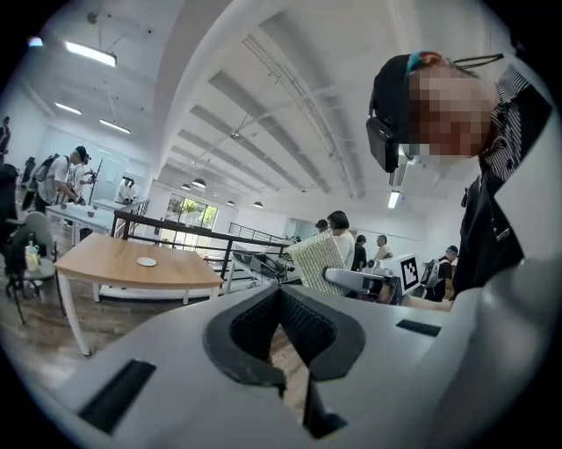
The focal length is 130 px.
What distance separates the point at 300,310 from the camera? I need it in cm. Answer in a sentence.
Seen from the camera, the point at 300,310 lies at a depth of 7.5 centimetres.

What distance separates the point at 355,278 from the camera? I need it in cm. Answer in a sentence.
Seen from the camera, the point at 355,278 lies at a depth of 18.7 centimetres.

What distance separates the point at 335,261 from the camera? I need it in cm. Answer in a sentence.
Seen from the camera, the point at 335,261 lies at a depth of 22.1 centimetres.

What distance separates the point at 297,317 from the camera? I need it in cm. Answer in a sentence.
Seen from the camera, the point at 297,317 lies at a depth of 7.9 centimetres.

What distance separates the point at 327,238 from the camera? I need it in cm. Answer in a sentence.
Seen from the camera, the point at 327,238 lies at a depth of 23.0 centimetres.

